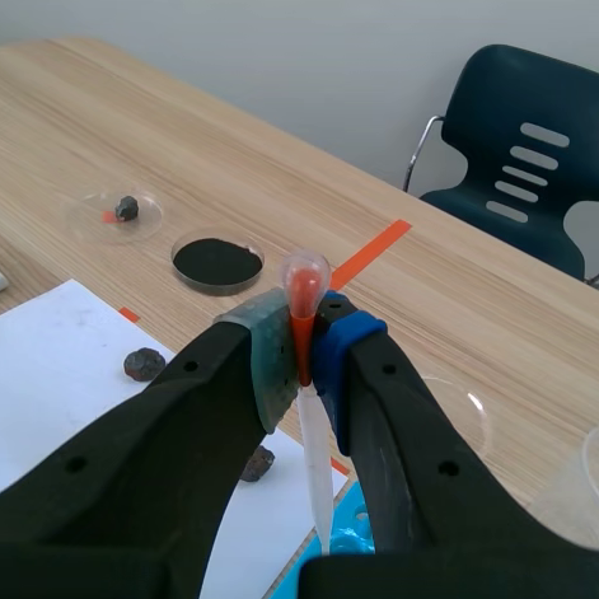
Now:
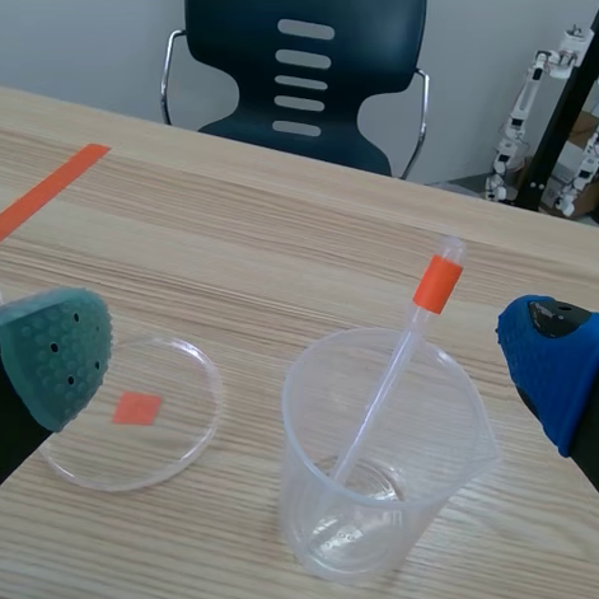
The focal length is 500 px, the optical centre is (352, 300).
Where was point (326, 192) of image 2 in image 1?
[565, 300]
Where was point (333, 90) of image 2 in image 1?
[551, 188]
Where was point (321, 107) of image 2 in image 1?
[534, 199]
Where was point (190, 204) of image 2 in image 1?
[466, 284]
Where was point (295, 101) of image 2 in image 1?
[513, 188]
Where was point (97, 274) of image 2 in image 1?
[408, 321]
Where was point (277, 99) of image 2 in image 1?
[498, 184]
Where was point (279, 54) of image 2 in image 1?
[513, 149]
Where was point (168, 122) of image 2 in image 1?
[406, 186]
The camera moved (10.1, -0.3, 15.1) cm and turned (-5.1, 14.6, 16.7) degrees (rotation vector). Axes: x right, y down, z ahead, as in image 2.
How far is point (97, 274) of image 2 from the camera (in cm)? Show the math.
Match in image 1: (408, 321)
Lens distortion: small
Corrected for the turn = (408, 321) rotated by (5.1, -14.6, -16.7) degrees = (279, 278)
Parallax in x = 279 − 97 = 182 px
Pixels from centre = 279 − 352 = -73 px
Depth = (focal length × move right − pixels from centre × move ahead) / parallax = (500 × 10.1 − (-73) × 15.1) / 182 = (5050 − (-1102.3)) / 182 = 6152.3 / 182 = 33.8 cm
